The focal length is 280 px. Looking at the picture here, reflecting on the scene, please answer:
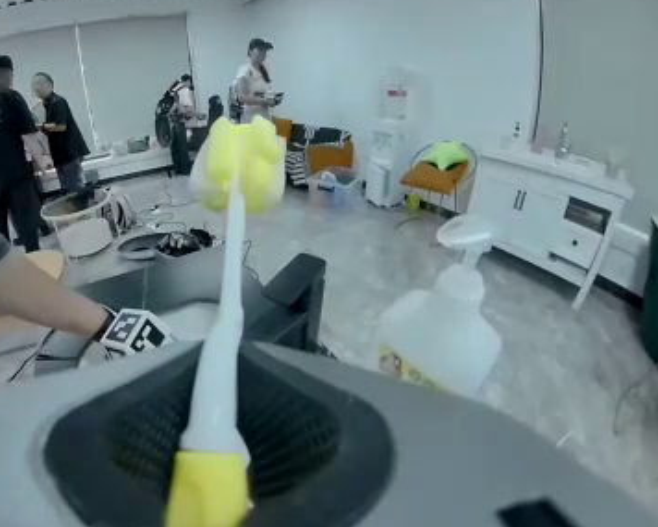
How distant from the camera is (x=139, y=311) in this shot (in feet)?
1.149

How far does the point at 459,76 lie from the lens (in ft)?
6.913

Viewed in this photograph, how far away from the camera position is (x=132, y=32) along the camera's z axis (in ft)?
7.998

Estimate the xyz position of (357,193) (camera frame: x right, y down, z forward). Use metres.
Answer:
(0.327, -0.739, 3.026)

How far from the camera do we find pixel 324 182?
2.701 metres

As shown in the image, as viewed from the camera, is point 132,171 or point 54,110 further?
point 132,171

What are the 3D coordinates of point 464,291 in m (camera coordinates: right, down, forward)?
(0.096, 0.021, 0.204)

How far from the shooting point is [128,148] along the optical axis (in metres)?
3.314

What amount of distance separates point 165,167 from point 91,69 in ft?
6.493

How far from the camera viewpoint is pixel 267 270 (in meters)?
1.920

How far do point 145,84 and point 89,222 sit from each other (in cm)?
281.8

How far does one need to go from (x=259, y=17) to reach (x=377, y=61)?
234.5 centimetres

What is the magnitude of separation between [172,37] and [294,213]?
348.9 cm

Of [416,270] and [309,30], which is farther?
[309,30]

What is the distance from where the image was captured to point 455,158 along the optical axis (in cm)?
216.9

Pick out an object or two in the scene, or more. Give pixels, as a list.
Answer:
- brush [207, 400]

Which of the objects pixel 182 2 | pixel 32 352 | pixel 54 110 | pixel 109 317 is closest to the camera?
pixel 109 317

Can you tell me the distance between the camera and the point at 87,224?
1.704 m
